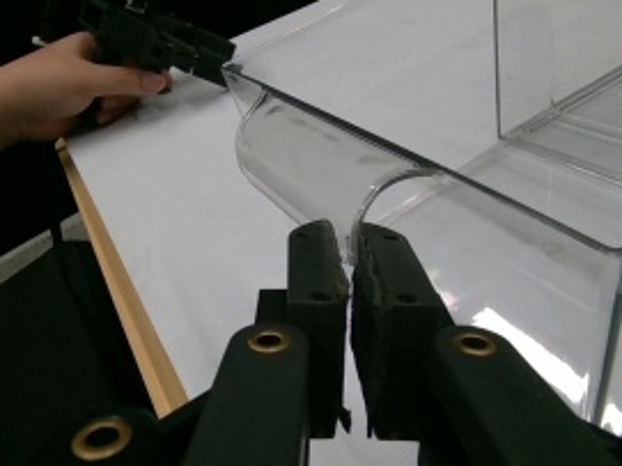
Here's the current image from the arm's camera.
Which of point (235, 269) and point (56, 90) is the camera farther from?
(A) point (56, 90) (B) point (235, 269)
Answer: A
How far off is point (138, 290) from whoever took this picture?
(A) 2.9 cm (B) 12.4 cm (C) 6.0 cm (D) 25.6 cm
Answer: D
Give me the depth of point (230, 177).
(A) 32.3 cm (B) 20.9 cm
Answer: A
